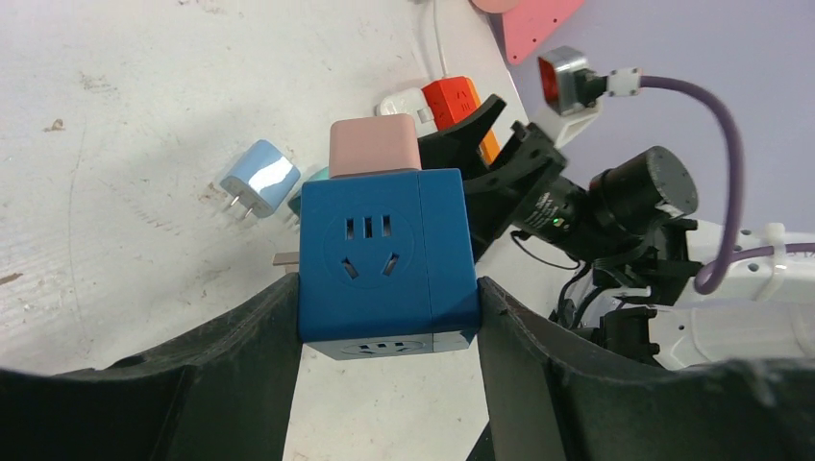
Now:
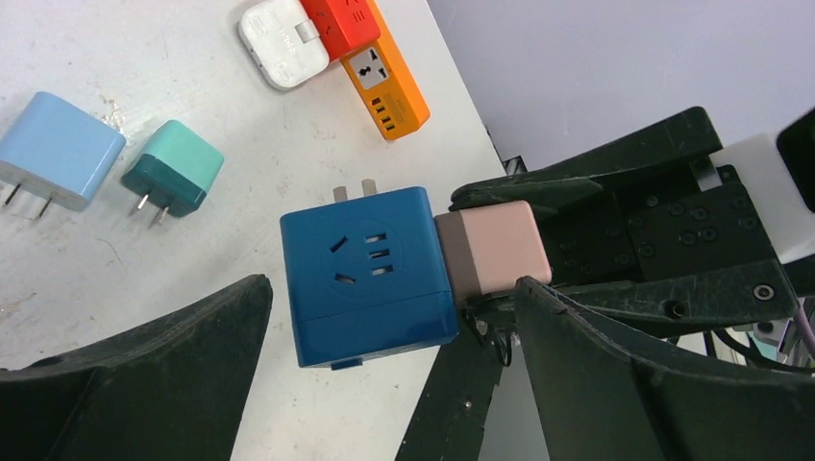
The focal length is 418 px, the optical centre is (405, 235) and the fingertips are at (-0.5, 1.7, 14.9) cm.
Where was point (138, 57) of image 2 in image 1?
[312, 123]
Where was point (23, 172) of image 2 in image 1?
[245, 186]
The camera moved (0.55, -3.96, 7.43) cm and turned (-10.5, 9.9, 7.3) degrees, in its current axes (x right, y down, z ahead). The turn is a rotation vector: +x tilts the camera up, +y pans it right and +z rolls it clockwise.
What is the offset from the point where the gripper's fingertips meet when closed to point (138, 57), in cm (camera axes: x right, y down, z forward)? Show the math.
In image 1: (312, 123)
Lens distortion: small
Corrected for the turn = (312, 123) rotated by (10.5, -9.9, -7.3) degrees = (202, 45)
Shift in x = 202 − 138 = 64 px
Pixels from centre = 202 − 405 = -203 px
Depth = (focal length × move right − pixels from centre × move ahead) / shift = (418 × 0.55 − (-203) × 7.43) / 64 = (229.9 − (-1508.29)) / 64 = 1738.19 / 64 = 27.2 cm
Right of the camera ≈ -17.6 cm
Down from the camera ≈ -11.8 cm
From the fingertips = (right, down, depth) − fingertips = (-17.6, -11.8, 27.2) − (-0.5, 1.7, 14.9) = (-17.1, -13.5, 12.3) cm
Is that point where the fingertips would close? no
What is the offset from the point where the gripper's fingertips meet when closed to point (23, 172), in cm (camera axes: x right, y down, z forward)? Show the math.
In image 1: (245, 186)
Lens distortion: small
Corrected for the turn = (245, 186) rotated by (10.5, -9.9, -7.3) degrees = (136, 126)
Shift in x = 136 − 23 = 113 px
Pixels from centre = 136 − 405 = -269 px
Depth = (focal length × move right − pixels from centre × move ahead) / shift = (418 × 0.55 − (-269) × 7.43) / 113 = (229.9 − (-1998.67)) / 113 = 2228.57 / 113 = 19.7 cm
Right of the camera ≈ -18.3 cm
Down from the camera ≈ -3.0 cm
From the fingertips = (right, down, depth) − fingertips = (-18.3, -3.0, 19.7) − (-0.5, 1.7, 14.9) = (-17.8, -4.7, 4.8) cm
Is that point where the fingertips would close? no
